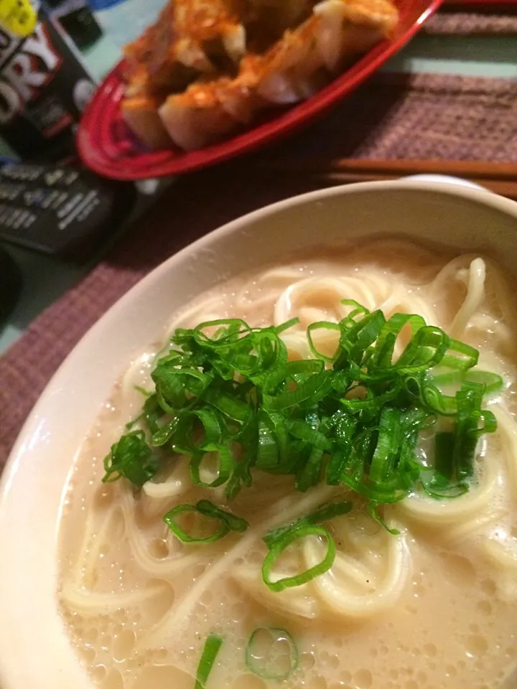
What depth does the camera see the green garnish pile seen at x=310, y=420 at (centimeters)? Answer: 24.2 centimeters
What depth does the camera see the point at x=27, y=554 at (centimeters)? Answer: 26.0 centimeters
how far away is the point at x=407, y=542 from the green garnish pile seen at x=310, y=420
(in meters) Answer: 0.040 meters
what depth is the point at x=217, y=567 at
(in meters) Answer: 0.249 meters
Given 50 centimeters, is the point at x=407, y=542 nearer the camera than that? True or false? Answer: true
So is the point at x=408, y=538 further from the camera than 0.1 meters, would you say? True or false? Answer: true
